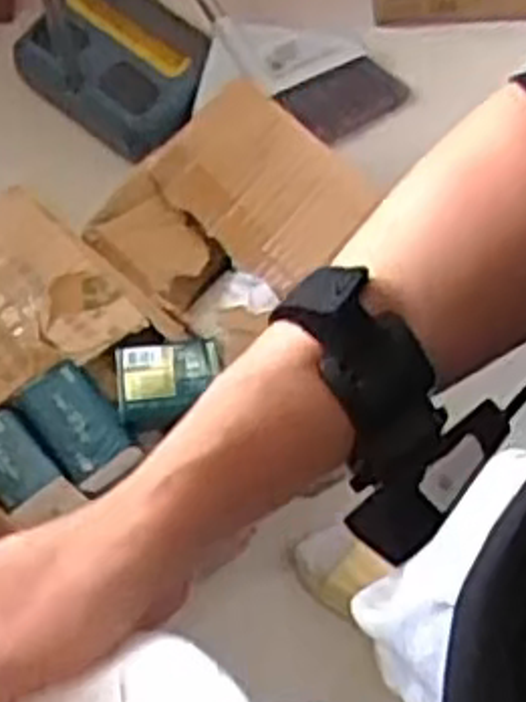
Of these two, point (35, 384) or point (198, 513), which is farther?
point (35, 384)

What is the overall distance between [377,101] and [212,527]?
1.248 m

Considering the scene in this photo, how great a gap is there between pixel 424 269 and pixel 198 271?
0.937m

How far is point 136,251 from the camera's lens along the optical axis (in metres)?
1.333

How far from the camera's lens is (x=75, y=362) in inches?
45.63

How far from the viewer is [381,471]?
43.5 centimetres

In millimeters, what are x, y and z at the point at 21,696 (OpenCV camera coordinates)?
(-81, 115, 383)

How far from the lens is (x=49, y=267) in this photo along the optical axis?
120.7 cm

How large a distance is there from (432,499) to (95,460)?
742 mm

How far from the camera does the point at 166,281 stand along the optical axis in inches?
53.03

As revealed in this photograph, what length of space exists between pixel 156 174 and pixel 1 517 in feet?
1.395

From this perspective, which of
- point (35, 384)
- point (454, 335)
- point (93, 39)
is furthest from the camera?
point (93, 39)

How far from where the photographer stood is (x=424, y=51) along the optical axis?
1624 mm

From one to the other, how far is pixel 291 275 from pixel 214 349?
209 mm

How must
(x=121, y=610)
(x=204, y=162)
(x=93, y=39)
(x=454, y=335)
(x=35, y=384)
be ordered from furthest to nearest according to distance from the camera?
(x=93, y=39)
(x=204, y=162)
(x=35, y=384)
(x=454, y=335)
(x=121, y=610)

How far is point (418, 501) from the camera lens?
1.428ft

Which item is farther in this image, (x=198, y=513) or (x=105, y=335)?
(x=105, y=335)

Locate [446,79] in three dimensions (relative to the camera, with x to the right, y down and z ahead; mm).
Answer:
(244, -355, 1617)

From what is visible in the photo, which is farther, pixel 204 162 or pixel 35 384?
pixel 204 162

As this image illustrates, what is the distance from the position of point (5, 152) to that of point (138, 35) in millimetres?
247

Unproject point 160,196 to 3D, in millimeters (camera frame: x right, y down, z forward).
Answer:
(-112, -166, 1328)

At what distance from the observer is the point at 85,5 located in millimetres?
1561

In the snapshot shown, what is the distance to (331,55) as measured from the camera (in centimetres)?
157.8
